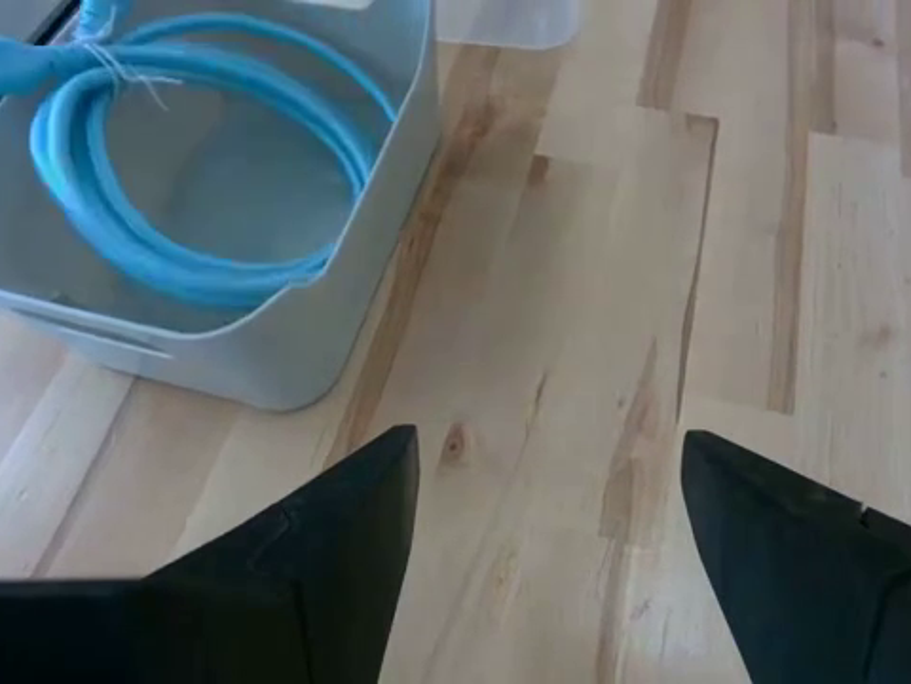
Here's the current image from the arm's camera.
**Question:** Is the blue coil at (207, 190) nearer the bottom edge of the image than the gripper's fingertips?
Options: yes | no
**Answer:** no

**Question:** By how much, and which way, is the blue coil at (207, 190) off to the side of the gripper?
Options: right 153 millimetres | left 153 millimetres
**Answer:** left 153 millimetres

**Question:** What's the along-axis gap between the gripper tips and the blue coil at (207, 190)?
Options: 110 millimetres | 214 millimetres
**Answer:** 214 millimetres

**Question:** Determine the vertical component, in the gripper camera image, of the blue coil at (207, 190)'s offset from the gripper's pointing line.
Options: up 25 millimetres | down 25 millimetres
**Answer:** up 25 millimetres

